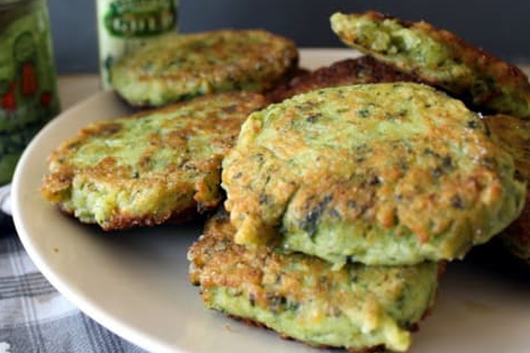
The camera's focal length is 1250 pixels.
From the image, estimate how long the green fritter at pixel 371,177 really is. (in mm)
Approx. 90 mm

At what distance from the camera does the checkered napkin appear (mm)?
Approx. 421 mm

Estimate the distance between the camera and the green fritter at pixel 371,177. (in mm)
Approx. 372 mm

